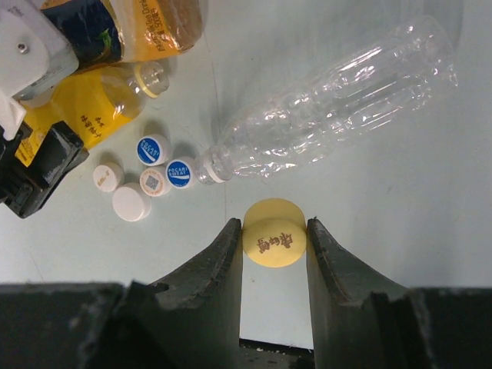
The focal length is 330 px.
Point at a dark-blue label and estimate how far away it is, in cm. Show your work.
Location: (177, 171)
Edge pixels: (179, 161), (179, 186)
Size in the image = 186 - 161 = 25 px
True size ≈ 2.3 cm
Depth = focal length × true size / size in the image = 330 × 2.3 / 25 = 30.4 cm
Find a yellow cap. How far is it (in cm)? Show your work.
Location: (275, 221)
Edge pixels: (274, 198), (274, 267)
Size in the image = 267 - 198 = 69 px
True size ≈ 2.8 cm
Depth = focal length × true size / size in the image = 330 × 2.8 / 69 = 13.4 cm
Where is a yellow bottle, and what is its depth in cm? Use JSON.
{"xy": [98, 99], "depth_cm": 28.7}
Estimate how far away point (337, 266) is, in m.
0.089
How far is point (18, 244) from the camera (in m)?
0.403
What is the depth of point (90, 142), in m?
0.312
